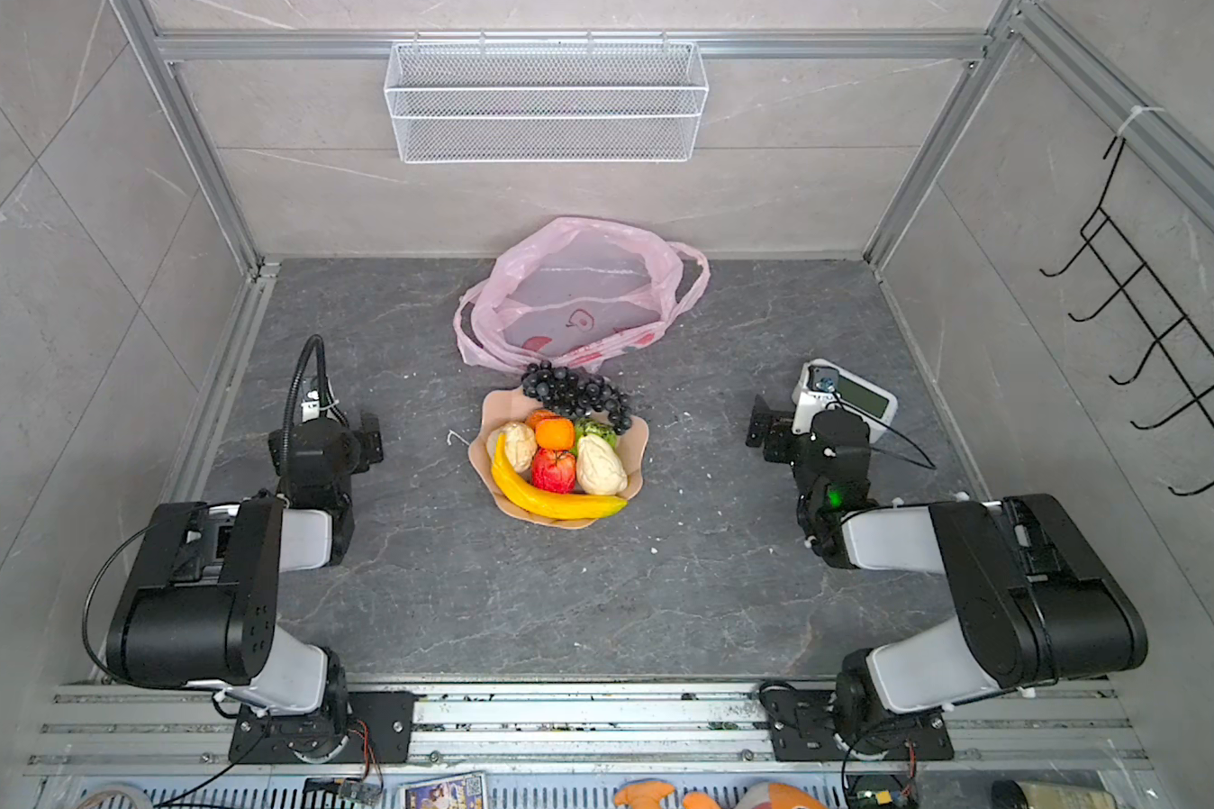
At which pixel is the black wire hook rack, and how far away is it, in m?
(1210, 384), 0.638 m
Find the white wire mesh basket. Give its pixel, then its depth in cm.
(454, 111), 90.1 cm
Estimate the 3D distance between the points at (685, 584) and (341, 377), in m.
0.61
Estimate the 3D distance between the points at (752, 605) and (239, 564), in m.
0.65
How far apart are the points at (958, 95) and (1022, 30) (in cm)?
13.2
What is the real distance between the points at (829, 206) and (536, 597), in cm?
83.9
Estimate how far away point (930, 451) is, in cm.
98.8
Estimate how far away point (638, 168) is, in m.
1.12
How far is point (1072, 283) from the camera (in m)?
0.85
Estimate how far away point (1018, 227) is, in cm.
93.2
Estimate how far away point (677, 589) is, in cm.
85.3
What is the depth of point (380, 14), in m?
0.91
